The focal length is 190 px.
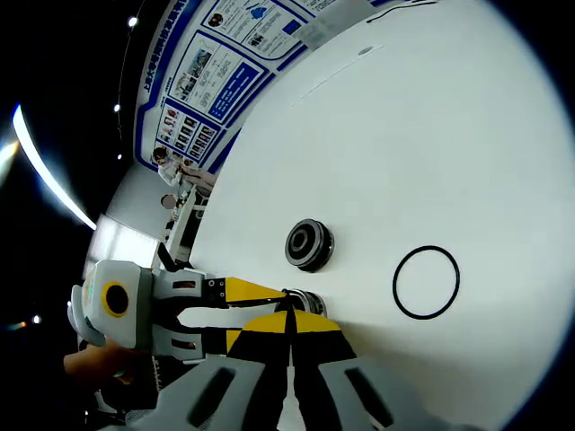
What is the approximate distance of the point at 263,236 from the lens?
0.250 m

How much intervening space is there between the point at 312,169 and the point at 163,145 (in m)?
3.803

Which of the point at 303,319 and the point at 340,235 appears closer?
the point at 303,319

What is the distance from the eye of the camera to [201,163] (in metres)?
3.233

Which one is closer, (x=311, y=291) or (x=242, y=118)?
(x=311, y=291)

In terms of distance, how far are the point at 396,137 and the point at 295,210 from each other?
5.32 inches

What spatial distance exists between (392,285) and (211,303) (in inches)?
5.23

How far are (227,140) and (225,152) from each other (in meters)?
0.273

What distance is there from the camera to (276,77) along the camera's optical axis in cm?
171.5

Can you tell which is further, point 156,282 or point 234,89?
point 234,89

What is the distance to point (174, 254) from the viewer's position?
158.4cm

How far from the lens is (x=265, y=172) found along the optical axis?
1.129 feet

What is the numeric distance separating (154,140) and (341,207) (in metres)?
3.888

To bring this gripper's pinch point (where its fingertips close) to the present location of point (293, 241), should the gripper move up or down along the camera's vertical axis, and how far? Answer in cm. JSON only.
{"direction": "up", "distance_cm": 4.6}

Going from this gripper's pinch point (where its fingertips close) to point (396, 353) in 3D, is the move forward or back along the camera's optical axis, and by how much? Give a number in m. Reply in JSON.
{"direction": "back", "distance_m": 0.046}

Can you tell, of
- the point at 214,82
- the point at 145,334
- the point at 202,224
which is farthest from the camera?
the point at 214,82

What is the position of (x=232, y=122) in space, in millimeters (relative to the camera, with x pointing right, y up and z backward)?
(-854, 1451, -2384)

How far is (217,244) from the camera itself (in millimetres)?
389

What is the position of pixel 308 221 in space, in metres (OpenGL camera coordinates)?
(0.014, 0.001, -0.160)

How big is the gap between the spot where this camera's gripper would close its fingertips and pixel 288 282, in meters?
0.052

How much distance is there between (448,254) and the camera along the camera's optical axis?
8.1 centimetres

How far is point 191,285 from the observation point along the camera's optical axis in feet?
0.455

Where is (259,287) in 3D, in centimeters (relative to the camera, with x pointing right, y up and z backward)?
(-2.4, -4.8, -13.5)

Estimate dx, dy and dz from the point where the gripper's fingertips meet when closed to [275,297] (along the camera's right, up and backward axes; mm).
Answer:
(-16, 7, -7)

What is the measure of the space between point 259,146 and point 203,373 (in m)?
0.485

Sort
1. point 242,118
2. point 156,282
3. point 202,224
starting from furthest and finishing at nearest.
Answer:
1. point 242,118
2. point 202,224
3. point 156,282

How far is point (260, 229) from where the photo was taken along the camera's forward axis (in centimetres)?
26.4
